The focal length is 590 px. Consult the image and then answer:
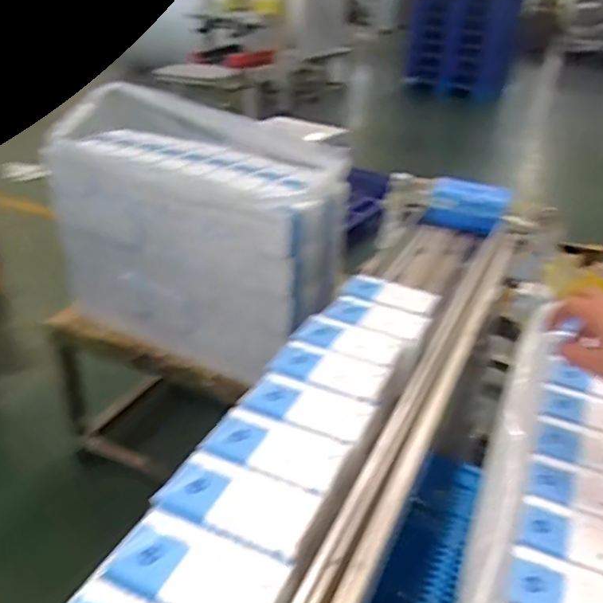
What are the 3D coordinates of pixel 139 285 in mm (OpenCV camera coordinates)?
(-377, -37, 1381)

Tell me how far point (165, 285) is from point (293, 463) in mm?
907

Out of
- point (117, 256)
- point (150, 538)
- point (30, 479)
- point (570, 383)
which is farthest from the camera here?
point (30, 479)

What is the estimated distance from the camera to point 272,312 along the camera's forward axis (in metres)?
1.214

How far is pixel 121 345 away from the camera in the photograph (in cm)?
146.1

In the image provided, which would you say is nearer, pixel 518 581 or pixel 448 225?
pixel 518 581

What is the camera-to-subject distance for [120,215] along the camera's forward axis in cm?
130.5

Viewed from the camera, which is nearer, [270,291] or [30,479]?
[270,291]

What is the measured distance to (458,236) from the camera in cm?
128.3

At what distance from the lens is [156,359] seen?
1437mm

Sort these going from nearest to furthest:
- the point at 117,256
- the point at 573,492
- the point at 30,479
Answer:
the point at 573,492
the point at 117,256
the point at 30,479

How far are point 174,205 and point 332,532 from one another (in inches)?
35.00

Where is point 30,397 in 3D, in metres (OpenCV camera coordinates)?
(-0.872, 0.308, 1.918)

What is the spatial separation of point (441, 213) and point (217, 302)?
52.4 centimetres

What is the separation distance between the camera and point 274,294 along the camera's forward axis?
3.888ft

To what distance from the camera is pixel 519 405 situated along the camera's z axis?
2.116ft

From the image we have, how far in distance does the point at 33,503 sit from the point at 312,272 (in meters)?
1.300

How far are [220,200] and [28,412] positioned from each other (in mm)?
1199

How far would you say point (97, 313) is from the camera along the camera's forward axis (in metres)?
1.452

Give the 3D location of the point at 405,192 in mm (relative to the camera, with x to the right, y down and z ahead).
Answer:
(231, -244, 1323)

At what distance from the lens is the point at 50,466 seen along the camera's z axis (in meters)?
1.917

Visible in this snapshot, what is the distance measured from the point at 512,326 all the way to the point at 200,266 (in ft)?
2.725

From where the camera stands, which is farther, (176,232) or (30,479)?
(30,479)
